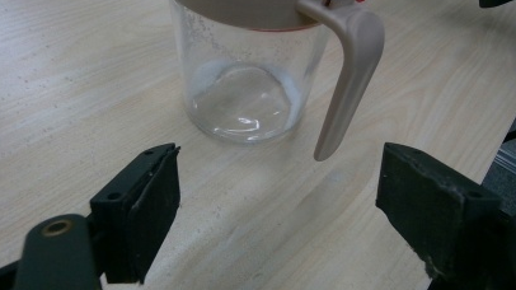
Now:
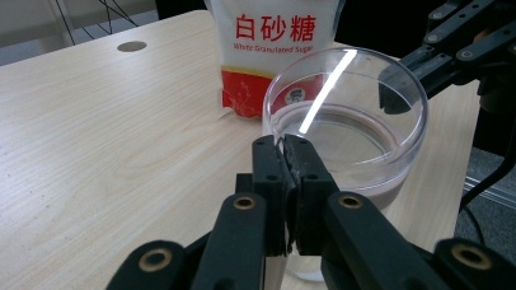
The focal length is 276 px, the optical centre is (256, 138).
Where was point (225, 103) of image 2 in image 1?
out of view
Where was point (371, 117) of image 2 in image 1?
out of view
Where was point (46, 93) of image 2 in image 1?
out of view
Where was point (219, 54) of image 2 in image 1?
out of view
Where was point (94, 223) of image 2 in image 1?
[98, 70]
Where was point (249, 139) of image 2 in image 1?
hidden
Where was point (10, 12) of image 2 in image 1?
out of view
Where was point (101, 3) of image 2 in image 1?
out of view
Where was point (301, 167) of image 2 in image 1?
on the gripper
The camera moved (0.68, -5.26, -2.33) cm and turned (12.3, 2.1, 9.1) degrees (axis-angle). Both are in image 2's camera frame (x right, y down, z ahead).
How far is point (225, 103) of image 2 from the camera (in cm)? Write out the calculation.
Same point in image 1: out of view, so can't triangulate
Depth by eye ≈ 30.9 cm
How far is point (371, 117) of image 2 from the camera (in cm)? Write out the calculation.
Same point in image 1: out of view, so can't triangulate
Depth by eye ≈ 14.8 cm
